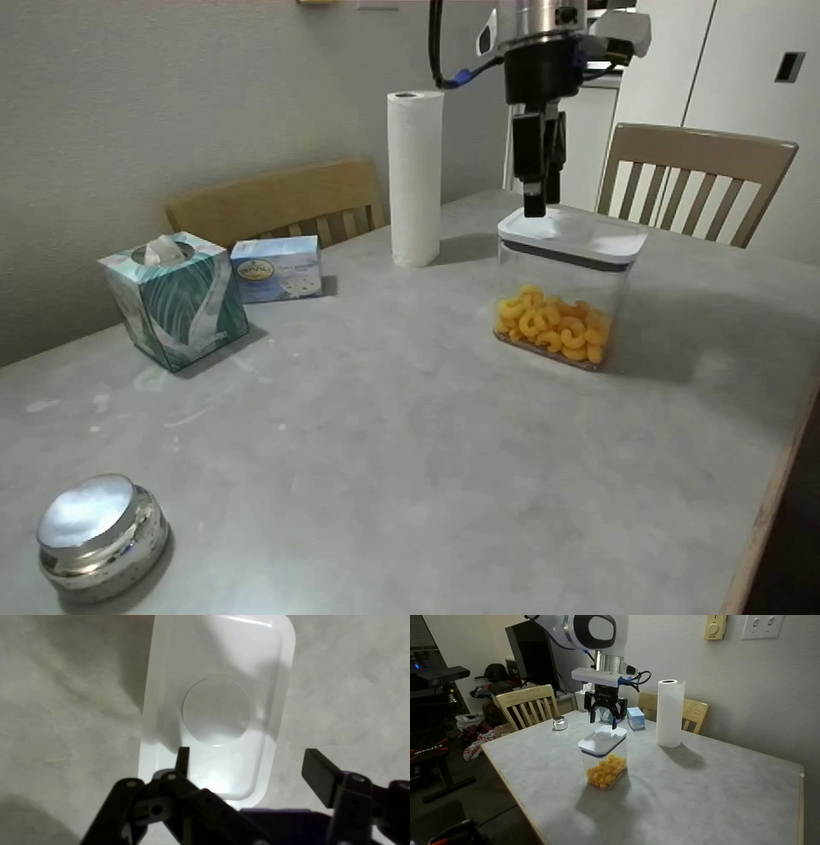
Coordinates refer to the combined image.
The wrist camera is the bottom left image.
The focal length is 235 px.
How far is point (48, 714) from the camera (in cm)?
31.6
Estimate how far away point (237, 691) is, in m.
0.178
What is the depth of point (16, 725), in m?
0.313
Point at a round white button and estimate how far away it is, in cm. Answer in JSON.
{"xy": [216, 711], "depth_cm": 17.8}
